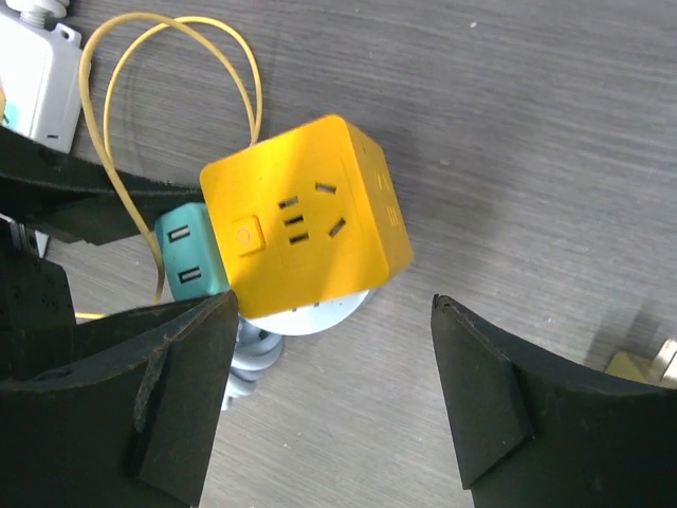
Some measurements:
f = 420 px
<question>Would the teal charger have to move leftward in the picture to reach its centre?</question>
<answer>No.</answer>
<question>If the aim is to nudge the teal charger so it ends up further from the yellow cube at (x=304, y=209), should the gripper contact the teal charger on its right or left side from the camera's perspective?</question>
<answer>Right.</answer>
